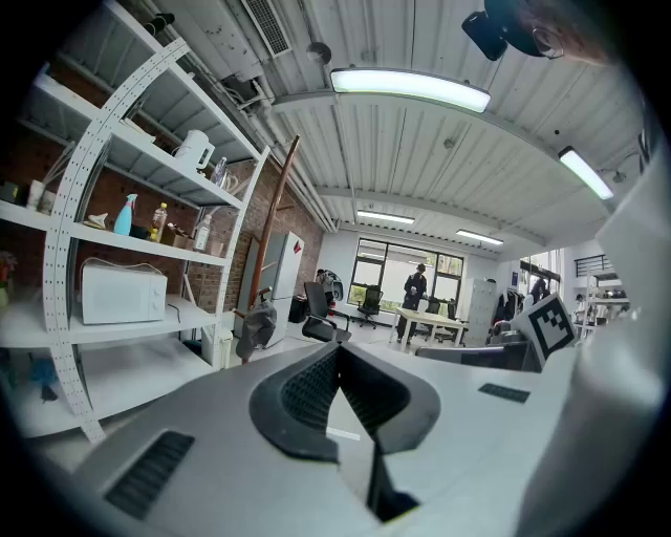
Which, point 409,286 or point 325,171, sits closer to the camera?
point 325,171

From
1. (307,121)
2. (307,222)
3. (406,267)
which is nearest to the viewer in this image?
(307,121)

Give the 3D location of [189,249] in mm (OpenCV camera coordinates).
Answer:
(-919, -107, 778)

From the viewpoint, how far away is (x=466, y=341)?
3.158 meters

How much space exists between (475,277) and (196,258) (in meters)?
5.766

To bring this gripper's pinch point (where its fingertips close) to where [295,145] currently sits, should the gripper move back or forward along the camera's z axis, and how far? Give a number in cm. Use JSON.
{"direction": "forward", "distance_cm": 55.4}

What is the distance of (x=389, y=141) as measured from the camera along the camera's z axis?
5.469ft

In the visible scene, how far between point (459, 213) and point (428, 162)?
1364mm

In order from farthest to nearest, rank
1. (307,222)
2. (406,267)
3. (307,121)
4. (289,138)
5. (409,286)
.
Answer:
(406,267)
(307,222)
(409,286)
(289,138)
(307,121)

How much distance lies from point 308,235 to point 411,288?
8.719 feet

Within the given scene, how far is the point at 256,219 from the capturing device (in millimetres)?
2033

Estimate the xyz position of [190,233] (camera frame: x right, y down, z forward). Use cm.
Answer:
(-135.4, -30.5, 114.8)

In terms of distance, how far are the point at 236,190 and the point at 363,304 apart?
3.852 metres

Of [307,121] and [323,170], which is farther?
[323,170]

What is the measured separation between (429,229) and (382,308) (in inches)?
99.31

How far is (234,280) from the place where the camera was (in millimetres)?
1813

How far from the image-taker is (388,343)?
287.9 centimetres

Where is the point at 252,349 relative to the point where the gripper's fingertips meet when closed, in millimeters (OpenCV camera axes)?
(-341, 280, 433)

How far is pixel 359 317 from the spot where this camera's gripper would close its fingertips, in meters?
4.337

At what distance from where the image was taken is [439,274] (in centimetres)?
412.2

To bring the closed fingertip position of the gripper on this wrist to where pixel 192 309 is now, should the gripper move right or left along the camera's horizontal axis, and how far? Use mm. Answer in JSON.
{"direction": "left", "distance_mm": 1058}

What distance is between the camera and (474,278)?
3573 mm

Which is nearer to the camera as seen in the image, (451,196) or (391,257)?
(451,196)

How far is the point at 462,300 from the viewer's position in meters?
3.818

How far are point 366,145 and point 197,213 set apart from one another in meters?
2.157

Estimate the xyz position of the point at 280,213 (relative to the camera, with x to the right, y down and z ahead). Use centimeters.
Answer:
(-95.2, -90.3, 255.2)

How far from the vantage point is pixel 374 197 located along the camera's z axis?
2.833 meters
